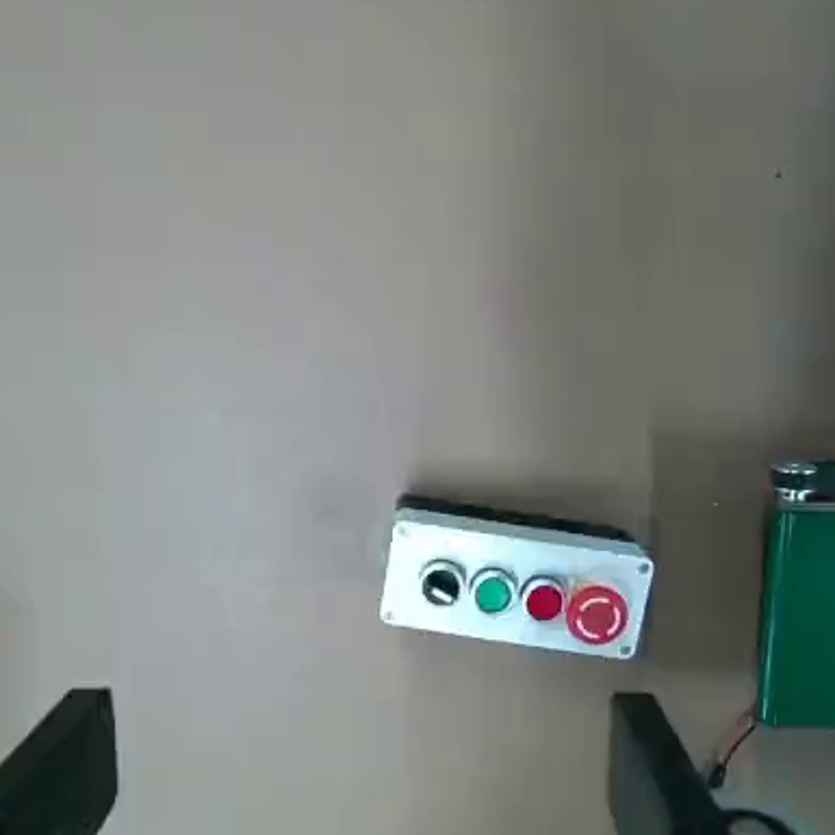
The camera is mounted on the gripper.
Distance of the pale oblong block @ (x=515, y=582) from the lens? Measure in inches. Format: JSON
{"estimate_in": 21.3}

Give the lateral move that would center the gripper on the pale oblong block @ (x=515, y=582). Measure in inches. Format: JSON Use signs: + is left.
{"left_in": -2.6}

